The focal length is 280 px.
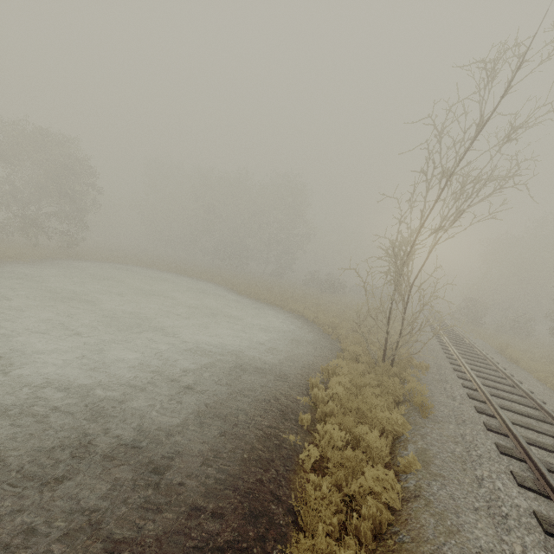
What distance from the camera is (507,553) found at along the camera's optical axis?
11.7ft

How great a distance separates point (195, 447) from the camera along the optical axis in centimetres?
523

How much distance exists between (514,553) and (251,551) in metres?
3.38

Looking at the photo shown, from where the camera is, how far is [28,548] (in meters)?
3.20

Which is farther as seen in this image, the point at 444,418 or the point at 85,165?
the point at 85,165

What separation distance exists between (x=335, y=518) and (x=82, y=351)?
320 inches

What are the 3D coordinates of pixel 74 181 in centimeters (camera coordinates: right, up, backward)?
(-1964, 925, -2680)

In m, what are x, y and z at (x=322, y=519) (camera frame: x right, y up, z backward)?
(0.61, -3.23, -3.69)

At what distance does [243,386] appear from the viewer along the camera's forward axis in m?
8.00

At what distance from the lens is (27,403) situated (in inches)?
222

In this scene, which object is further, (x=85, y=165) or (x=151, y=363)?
(x=85, y=165)

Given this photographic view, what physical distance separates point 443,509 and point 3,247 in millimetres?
32000

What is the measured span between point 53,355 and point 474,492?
1024cm

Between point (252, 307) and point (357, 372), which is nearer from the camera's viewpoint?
point (357, 372)

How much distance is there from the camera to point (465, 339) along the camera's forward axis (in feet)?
61.3

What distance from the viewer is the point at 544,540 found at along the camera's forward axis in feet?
12.2

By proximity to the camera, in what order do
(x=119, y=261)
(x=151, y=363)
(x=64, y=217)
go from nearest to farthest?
(x=151, y=363) < (x=64, y=217) < (x=119, y=261)

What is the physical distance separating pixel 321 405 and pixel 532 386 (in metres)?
10.5

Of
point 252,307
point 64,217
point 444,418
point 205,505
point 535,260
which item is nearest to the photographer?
point 205,505
